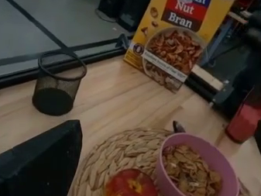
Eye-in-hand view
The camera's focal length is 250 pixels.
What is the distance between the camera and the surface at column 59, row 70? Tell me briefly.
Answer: It's about 20.4 inches away.
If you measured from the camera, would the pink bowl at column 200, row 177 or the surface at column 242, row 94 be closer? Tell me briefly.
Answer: The pink bowl at column 200, row 177 is nearer.
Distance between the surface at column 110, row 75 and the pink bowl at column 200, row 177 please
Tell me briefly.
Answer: Estimated: 14.7 inches.
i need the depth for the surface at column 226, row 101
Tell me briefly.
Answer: The depth is 29.6 inches.
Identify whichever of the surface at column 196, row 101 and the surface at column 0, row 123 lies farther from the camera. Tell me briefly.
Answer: The farther one is the surface at column 196, row 101.
